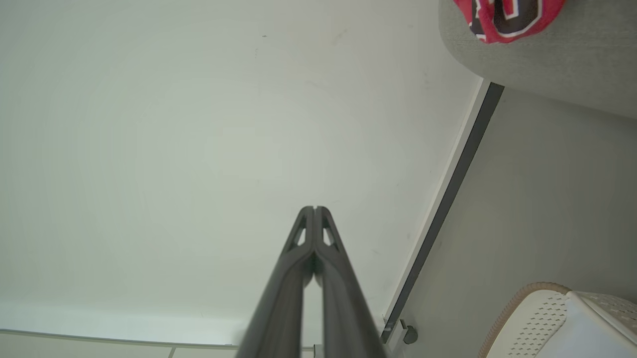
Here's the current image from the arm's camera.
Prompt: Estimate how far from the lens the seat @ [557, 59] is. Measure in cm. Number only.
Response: 18.4

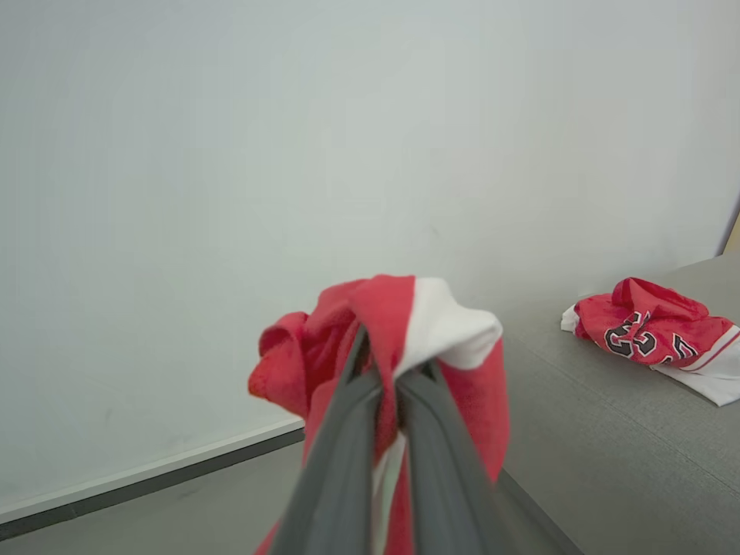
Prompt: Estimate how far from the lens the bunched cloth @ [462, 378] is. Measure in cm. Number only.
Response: 10.3

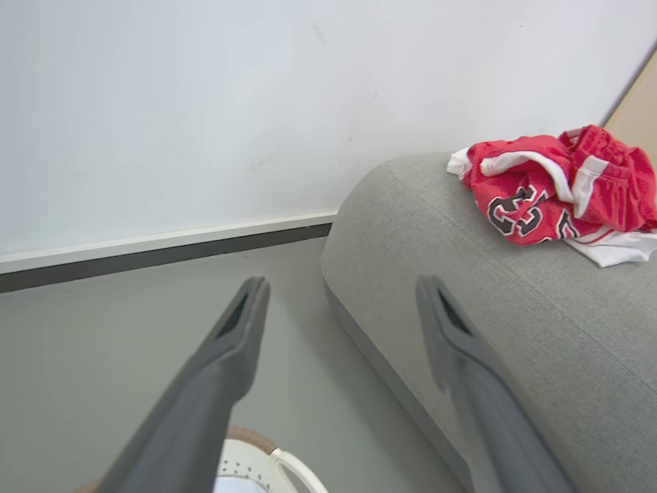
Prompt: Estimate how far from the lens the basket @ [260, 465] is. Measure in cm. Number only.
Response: 35.8

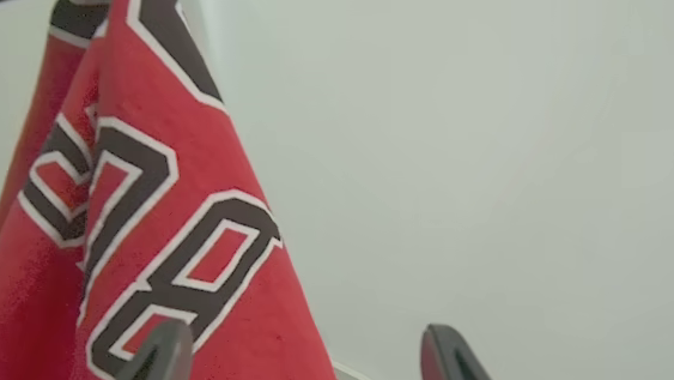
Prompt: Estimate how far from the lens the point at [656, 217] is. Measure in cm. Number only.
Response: 62.8

